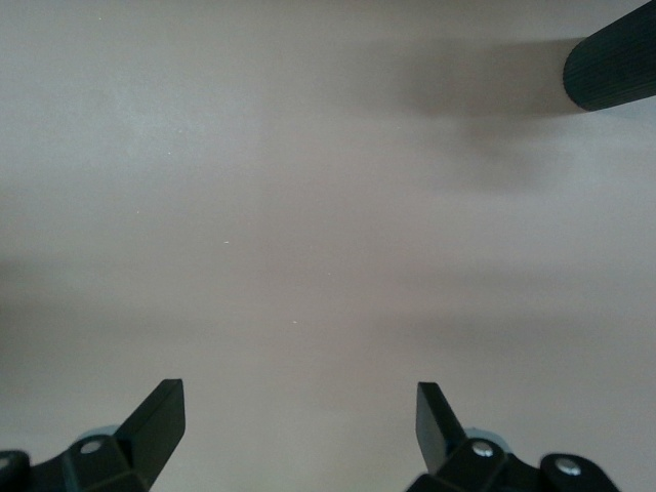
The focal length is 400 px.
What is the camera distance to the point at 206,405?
0.604 m

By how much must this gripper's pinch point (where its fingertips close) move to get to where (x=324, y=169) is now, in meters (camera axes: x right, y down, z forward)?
(0.002, -0.167, 0.380)

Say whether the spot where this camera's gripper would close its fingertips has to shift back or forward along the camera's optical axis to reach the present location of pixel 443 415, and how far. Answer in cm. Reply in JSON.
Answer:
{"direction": "back", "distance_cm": 4.3}

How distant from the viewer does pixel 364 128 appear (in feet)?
1.754

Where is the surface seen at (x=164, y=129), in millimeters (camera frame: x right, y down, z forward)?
(-226, -160, 536)

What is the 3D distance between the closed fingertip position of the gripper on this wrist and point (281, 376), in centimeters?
45.6

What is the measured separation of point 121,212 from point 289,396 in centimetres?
36.3

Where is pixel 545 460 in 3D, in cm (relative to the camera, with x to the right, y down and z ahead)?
(5.3, 5.3, 9.7)

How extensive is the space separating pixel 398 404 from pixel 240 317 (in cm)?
27.3

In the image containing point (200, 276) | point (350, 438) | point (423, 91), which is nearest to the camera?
point (423, 91)

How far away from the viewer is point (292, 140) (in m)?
0.538

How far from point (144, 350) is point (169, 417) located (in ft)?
1.684

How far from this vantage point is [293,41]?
517 millimetres

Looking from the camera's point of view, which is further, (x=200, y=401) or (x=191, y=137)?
(x=200, y=401)

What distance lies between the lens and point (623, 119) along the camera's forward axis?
1.739 feet

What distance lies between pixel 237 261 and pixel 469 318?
1.138ft

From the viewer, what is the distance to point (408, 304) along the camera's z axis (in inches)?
22.65

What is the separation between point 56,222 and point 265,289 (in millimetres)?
311

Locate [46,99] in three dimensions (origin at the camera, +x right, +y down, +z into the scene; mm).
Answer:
(-383, -200, 530)

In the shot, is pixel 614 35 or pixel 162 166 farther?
pixel 162 166

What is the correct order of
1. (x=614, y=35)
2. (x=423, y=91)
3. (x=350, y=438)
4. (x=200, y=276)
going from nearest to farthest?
(x=614, y=35) < (x=423, y=91) < (x=200, y=276) < (x=350, y=438)

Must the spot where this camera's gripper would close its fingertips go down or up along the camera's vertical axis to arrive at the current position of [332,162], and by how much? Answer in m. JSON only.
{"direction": "up", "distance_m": 0.176}

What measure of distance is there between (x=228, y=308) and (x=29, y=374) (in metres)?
0.326

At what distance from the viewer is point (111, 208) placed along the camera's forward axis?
554mm

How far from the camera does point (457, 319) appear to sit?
1.898 feet

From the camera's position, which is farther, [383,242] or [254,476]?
[254,476]

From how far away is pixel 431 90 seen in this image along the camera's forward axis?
52.6 centimetres
